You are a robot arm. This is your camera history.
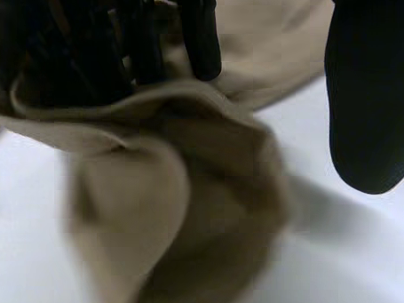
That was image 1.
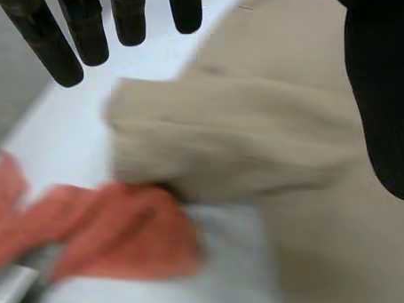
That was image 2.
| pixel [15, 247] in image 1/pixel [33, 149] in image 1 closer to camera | Pixel [15, 247] in image 1. |
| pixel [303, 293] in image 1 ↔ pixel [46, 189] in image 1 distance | 0.150m. |
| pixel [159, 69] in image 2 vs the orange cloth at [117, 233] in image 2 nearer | The orange cloth at [117, 233] in image 2. |
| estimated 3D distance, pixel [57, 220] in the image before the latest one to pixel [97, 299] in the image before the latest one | 0.053m. |
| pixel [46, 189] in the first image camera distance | 0.201m. |
